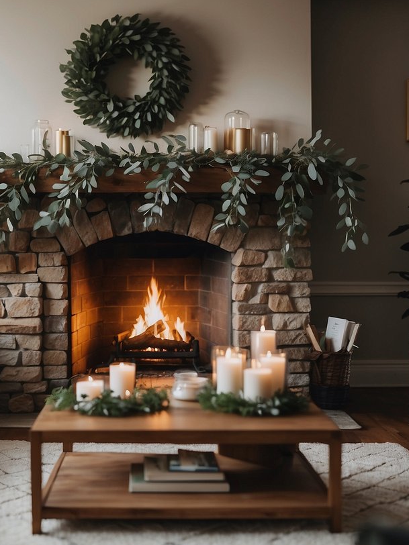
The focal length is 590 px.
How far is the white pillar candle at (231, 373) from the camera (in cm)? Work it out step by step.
Opposite edges: (230, 347), (228, 393)
True size ≈ 16.0 cm
Apparent size = sqrt((230 - 228)^2 + (393 - 347)^2) = 46 px
Distance from the camera = focal length * true size / apparent size = 590 * 16.0 / 46 = 205.2 cm
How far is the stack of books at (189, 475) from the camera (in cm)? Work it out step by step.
Opposite edges: (129, 473), (224, 473)
True size ≈ 30.7 cm
Apparent size = 224 - 129 = 95 px
Distance from the camera = focal length * true size / apparent size = 590 * 30.7 / 95 = 190.7 cm
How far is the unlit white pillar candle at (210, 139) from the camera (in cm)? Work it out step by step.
Opposite edges: (211, 126), (211, 150)
True size ≈ 13.6 cm
Apparent size = 150 - 126 = 24 px
Distance from the camera = focal length * true size / apparent size = 590 * 13.6 / 24 = 334.3 cm
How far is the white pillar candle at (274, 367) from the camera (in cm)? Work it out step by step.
Opposite edges: (274, 353), (274, 392)
True size ≈ 13.3 cm
Apparent size = 392 - 353 = 39 px
Distance from the camera = focal length * true size / apparent size = 590 * 13.3 / 39 = 201.2 cm
